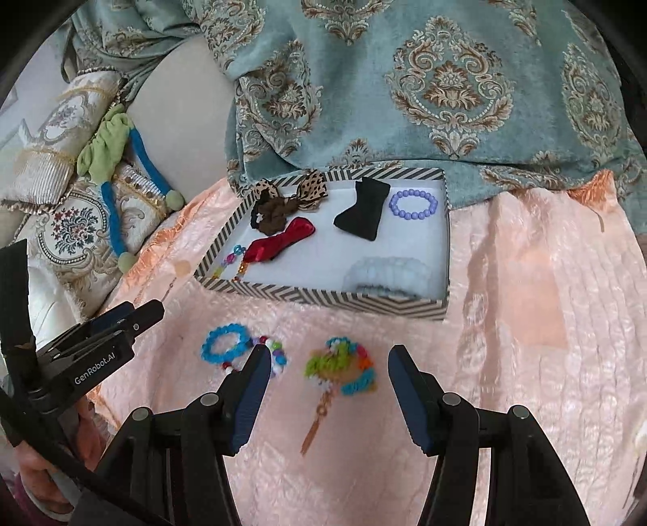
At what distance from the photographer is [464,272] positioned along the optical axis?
244 millimetres

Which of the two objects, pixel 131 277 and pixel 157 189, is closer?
pixel 131 277

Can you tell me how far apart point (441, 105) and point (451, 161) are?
9.7 centimetres

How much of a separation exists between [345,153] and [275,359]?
0.358 metres

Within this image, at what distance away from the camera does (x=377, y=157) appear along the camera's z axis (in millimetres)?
372

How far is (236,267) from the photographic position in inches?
13.97

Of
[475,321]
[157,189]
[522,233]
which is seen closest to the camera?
[475,321]

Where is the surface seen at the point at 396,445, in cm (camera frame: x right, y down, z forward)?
(5.5, 12.3, 16.1)

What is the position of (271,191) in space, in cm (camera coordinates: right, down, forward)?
(-9.3, -16.5, 40.2)

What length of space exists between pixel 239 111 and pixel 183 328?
1.373ft

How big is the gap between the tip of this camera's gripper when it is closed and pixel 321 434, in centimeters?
10.3

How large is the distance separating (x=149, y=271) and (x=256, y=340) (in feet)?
1.333

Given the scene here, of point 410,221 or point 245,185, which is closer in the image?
point 410,221

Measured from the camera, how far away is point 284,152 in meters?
0.432

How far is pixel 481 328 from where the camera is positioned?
19.0 cm

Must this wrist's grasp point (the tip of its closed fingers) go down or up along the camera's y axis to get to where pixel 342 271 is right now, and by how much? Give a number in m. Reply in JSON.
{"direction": "up", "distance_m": 0.055}

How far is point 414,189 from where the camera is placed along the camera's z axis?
13.47 inches

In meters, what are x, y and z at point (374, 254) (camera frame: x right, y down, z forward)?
(0.058, -0.039, 0.292)

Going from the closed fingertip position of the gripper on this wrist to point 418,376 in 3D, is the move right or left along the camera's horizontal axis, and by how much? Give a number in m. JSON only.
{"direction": "right", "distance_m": 0.034}

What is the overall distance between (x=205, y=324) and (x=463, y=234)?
35.3 centimetres

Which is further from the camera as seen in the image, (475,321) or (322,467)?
(475,321)

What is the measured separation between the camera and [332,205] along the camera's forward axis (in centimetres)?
37.4

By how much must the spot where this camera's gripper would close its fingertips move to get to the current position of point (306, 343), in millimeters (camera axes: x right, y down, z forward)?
(-21, 21, 120)

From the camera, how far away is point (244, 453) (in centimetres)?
18.6

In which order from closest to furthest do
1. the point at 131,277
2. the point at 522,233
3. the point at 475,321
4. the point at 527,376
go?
the point at 527,376
the point at 475,321
the point at 522,233
the point at 131,277

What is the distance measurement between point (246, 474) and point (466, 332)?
242 millimetres

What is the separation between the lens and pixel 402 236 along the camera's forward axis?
295 millimetres
